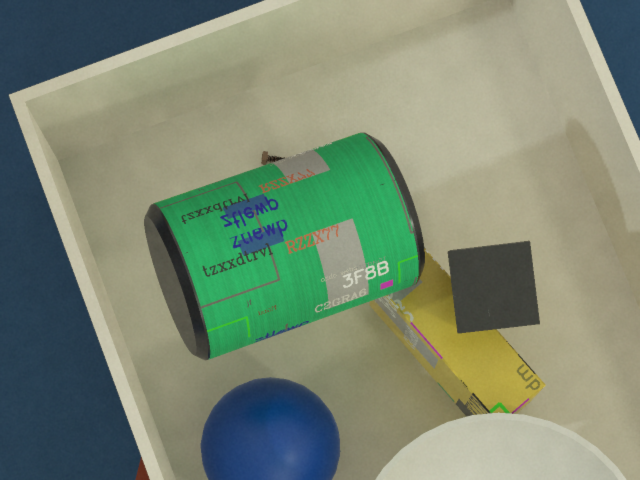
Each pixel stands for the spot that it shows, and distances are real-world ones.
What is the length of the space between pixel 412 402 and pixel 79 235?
188mm

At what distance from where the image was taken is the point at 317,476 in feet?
3.048

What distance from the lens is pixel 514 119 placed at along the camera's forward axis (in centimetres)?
102.3

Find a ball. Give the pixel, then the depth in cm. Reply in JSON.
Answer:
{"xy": [270, 434], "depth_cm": 91.8}

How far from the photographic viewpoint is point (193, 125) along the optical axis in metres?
1.022

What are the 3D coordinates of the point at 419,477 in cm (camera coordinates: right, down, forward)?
(4.7, 11.1, 92.8)

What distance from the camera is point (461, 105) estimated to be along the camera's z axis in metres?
1.024

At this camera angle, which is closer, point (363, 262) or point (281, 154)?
point (363, 262)

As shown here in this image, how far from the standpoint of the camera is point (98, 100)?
3.100ft

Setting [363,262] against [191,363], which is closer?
[363,262]

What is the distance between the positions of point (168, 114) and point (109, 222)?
6.3 centimetres

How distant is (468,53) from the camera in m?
1.030

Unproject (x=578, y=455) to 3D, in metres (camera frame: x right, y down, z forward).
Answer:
(0.119, 0.099, 0.912)

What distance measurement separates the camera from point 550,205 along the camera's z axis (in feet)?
3.327

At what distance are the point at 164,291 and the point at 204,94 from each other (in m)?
0.136

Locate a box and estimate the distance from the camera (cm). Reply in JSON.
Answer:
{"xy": [454, 356], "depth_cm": 92.5}

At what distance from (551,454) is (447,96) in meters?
0.207

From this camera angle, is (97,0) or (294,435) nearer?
(294,435)

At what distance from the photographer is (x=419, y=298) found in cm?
93.0
